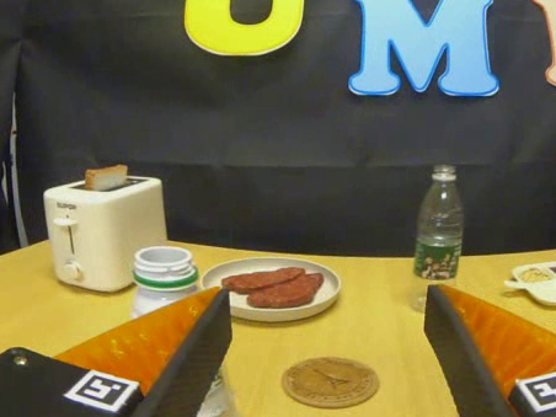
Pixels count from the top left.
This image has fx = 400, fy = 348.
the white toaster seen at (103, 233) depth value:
50 cm
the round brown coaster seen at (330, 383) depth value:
36 cm
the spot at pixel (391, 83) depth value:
80 cm
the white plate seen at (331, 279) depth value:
62 cm
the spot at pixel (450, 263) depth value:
50 cm
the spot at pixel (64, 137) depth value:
89 cm
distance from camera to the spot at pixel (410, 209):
85 cm
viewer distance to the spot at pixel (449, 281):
51 cm
